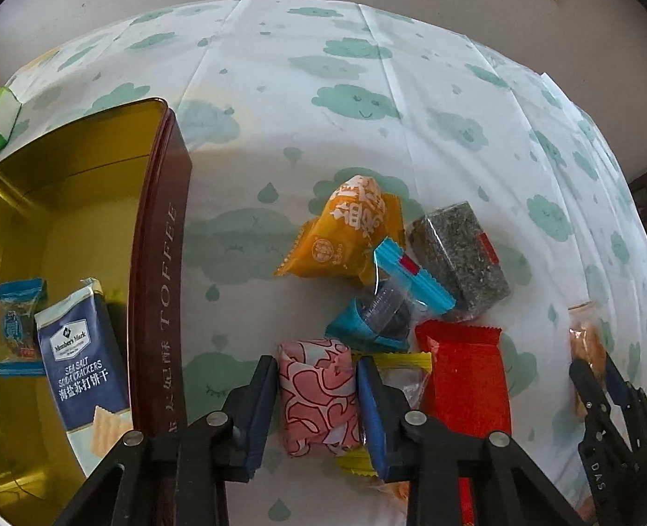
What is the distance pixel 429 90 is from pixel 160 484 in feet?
1.045

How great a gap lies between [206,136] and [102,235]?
0.093m

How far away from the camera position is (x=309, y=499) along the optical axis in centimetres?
10.8

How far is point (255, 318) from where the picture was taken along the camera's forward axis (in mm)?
136

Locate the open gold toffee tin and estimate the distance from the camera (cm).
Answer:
[160,235], 11.0 cm

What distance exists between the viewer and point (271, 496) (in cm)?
10.6

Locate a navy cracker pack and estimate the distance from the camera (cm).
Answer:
[82, 361], 9.6 cm

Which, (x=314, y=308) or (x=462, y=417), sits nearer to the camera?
(x=462, y=417)

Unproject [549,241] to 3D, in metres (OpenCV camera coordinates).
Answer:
(0.189, -0.024, 0.186)

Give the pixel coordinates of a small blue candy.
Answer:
[19,329]

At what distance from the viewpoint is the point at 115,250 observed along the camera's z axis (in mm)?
136

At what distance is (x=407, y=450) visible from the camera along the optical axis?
64mm

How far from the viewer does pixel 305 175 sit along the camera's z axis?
0.547 feet

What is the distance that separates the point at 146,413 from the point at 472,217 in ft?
0.583

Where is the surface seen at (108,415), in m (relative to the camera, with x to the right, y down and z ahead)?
(-0.101, 0.068, 0.091)

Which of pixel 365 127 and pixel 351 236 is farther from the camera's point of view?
pixel 365 127

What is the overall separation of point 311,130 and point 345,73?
0.086 metres

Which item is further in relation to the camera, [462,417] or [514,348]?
[514,348]

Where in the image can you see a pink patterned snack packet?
[318,396]

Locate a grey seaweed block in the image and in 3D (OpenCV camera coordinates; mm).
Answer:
[460,258], at (69, -3, 133)

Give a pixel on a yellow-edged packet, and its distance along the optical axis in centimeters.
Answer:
(406, 375), 11.8 centimeters

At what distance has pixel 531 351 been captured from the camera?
0.497ft

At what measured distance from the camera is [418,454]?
0.059 m
